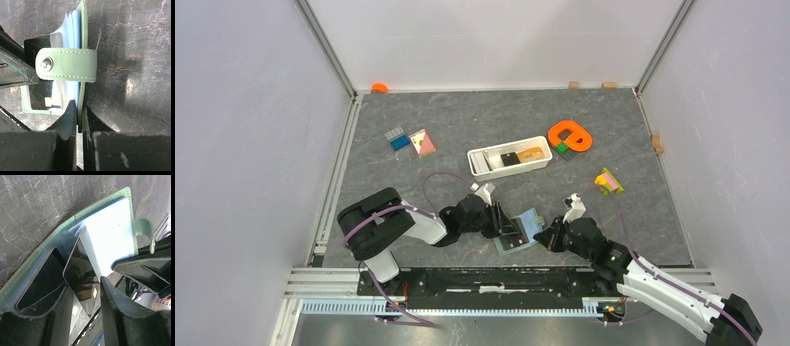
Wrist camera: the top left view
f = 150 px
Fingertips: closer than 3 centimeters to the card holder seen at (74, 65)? no
